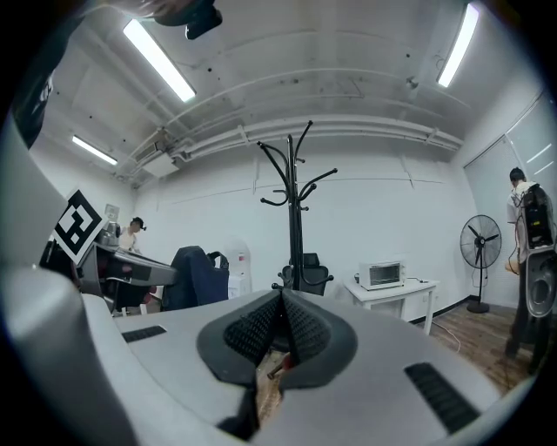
the surface at 265,114 ↔ the surface at 379,306 distance - 364 centimetres
the surface at 263,171 ↔ the surface at 194,207 distance - 150 centimetres
the surface at 253,198 ↔ the surface at 366,264 distance - 178 centimetres
viewer distance to the surface at 273,109 - 198 centimetres
the surface at 265,114 distance from lens - 206 centimetres
the surface at 194,207 depth - 227 centimetres
deeper of the surface at 379,306 and the surface at 263,171 - The surface at 263,171
the surface at 253,198 camera distance - 206 centimetres
